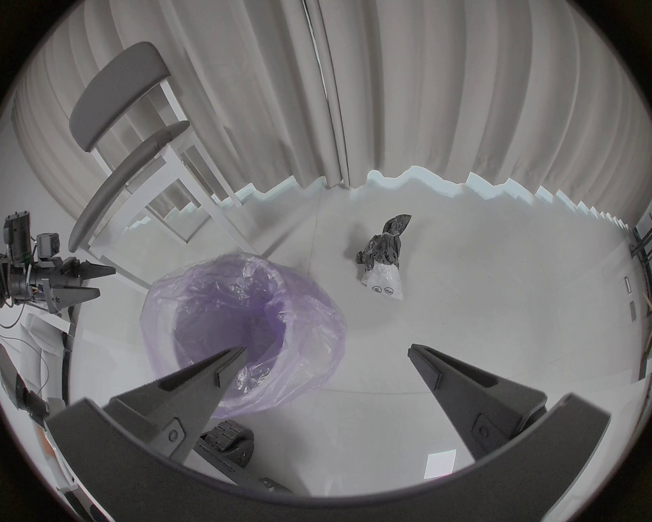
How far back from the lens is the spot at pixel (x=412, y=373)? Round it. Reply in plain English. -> From the look of it, the spot at pixel (x=412, y=373) is 0.33 meters from the camera.
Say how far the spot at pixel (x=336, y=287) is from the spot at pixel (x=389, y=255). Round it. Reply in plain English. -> Taking depth into account, the spot at pixel (x=336, y=287) and the spot at pixel (x=389, y=255) are 0.19 meters apart.
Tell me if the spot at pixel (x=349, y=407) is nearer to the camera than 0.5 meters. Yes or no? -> Yes
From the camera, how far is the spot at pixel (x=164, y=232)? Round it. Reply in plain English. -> The range from the camera to the spot at pixel (x=164, y=232) is 0.82 meters.
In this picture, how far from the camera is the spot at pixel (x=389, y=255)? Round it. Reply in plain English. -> The spot at pixel (x=389, y=255) sits 0.33 meters from the camera.
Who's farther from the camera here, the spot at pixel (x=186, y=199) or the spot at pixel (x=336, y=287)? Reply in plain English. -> Ranking the spot at pixel (x=186, y=199) and the spot at pixel (x=336, y=287) by depth, the farther comes out as the spot at pixel (x=186, y=199).
